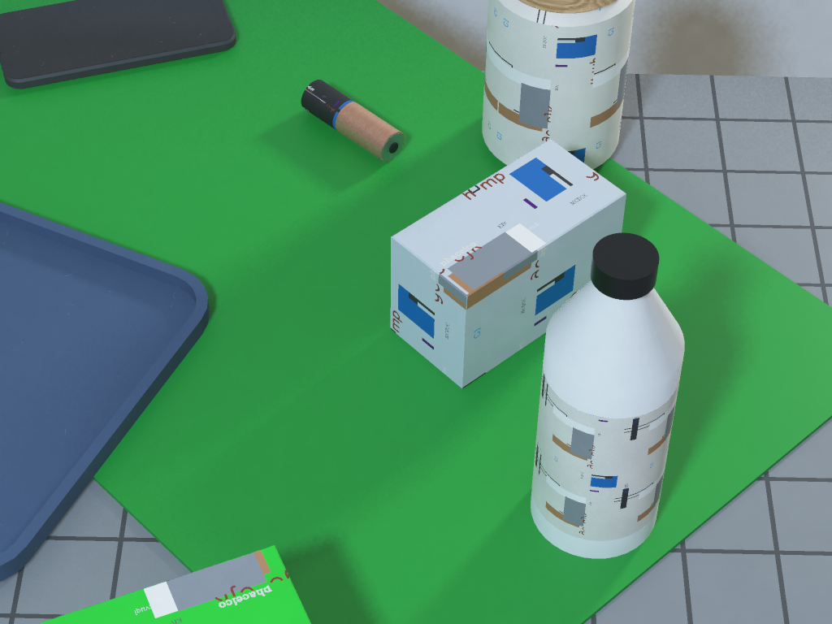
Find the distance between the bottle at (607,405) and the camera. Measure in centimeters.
About 90.2 centimeters.
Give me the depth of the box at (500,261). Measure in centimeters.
About 102.9 centimeters.
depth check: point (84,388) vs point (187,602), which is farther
Point (84,388).
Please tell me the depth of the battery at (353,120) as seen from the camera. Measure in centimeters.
About 118.8 centimeters.
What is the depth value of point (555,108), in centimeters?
About 113.4 centimeters.
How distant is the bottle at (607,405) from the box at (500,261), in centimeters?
About 15.1 centimeters.
